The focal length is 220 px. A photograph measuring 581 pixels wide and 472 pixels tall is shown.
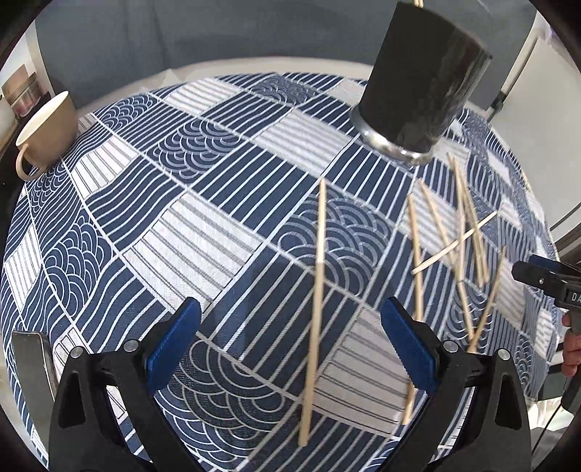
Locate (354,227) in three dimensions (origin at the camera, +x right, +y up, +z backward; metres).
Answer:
(0.048, 0.007, -0.162)

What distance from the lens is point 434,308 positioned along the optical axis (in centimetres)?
14.0

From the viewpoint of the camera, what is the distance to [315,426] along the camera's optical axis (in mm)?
97

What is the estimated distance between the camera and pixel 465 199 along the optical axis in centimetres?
20.5

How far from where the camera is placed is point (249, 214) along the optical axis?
0.155 m

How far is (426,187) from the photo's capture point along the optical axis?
0.198 meters

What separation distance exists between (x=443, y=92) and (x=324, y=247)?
0.622ft

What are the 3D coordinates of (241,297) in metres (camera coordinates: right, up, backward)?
(-0.030, -0.036, -0.128)

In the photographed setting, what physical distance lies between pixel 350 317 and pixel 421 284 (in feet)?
0.216

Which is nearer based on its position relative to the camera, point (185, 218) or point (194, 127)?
point (185, 218)

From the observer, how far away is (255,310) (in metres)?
0.126

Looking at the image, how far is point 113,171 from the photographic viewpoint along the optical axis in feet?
0.509

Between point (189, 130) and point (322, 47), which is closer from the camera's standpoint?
point (189, 130)

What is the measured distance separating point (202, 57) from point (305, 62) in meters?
0.181

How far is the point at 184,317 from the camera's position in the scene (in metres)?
0.086

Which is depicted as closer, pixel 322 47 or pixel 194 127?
pixel 194 127

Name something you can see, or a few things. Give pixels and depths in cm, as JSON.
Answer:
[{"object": "woven matt cloth", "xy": [225, 232], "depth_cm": 14.5}]

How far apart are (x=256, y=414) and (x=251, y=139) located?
0.709ft
